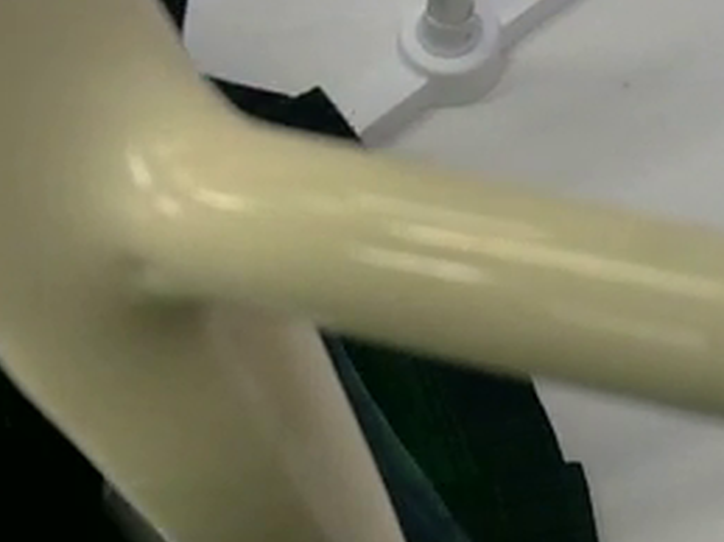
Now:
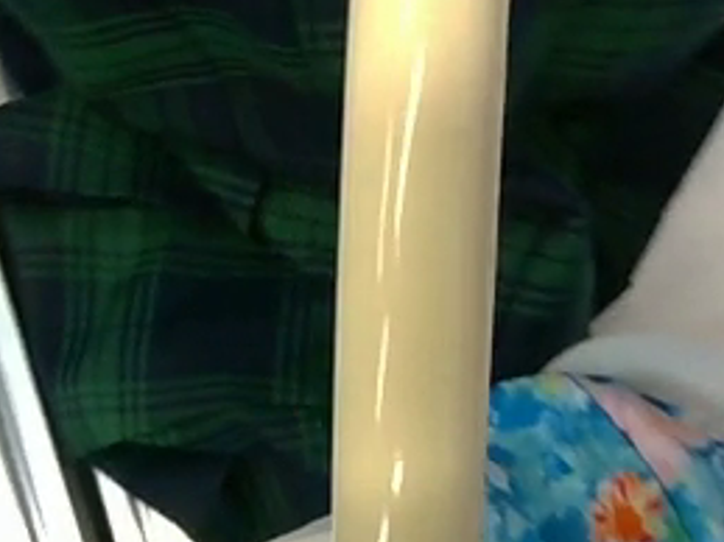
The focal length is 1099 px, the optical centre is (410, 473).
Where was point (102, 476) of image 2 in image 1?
out of view
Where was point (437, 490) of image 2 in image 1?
moved
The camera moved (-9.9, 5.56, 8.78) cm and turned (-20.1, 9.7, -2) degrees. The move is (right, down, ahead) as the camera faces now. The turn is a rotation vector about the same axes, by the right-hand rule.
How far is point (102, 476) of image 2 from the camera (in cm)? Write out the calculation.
Match in image 1: out of view, so can't triangulate
Depth ≈ 40.4 cm
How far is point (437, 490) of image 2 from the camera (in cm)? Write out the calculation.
Match in image 1: it moved, so can't triangulate
Depth ≈ 8.0 cm
